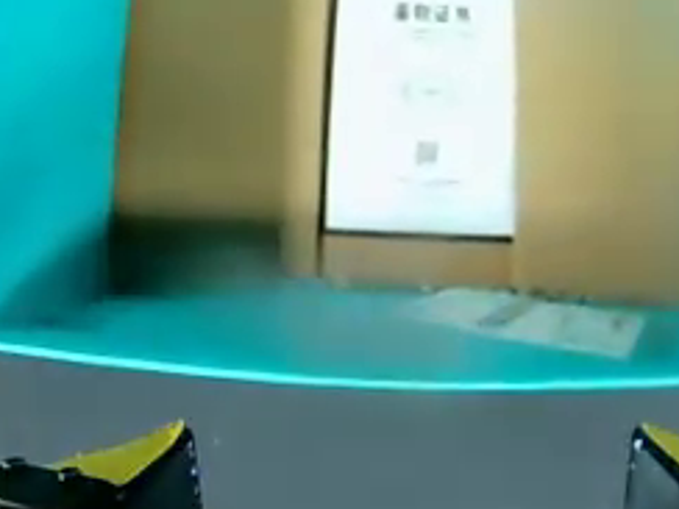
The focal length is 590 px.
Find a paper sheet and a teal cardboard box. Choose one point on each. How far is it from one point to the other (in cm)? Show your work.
Paper sheet: pixel (421, 104), depth ≈ 34.6 cm
Teal cardboard box: pixel (40, 45), depth ≈ 24.7 cm
Difference in the image plane ≈ 19.7 cm
Depth difference = 34.6 - 24.7 = 9.9 cm
Total distance = sqrt(difference in the image plane^2 + depth difference^2) = sqrt(19.7^2 + 9.9^2) = 22.0 cm
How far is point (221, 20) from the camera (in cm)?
34.4
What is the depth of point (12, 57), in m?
0.225
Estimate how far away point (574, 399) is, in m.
0.353
